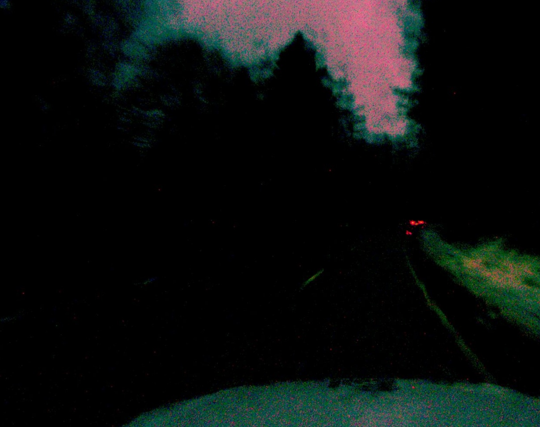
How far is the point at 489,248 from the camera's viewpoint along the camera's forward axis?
13.8 metres

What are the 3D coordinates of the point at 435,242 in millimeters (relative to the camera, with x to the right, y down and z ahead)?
(10336, 1727, 25136)

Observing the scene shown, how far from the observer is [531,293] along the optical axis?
7.60 metres

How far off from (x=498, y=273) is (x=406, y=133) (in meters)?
29.6

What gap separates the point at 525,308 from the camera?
613 centimetres

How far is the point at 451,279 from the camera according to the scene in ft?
31.3

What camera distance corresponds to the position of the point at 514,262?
10162mm

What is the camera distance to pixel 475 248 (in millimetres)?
15010

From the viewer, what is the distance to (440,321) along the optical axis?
6.41 m

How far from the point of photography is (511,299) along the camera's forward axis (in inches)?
272

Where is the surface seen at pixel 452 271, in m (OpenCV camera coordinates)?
(4.74, 1.48, 10.35)

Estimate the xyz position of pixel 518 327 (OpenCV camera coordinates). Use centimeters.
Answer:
(325, 148, 506)

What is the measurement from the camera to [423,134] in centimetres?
2667
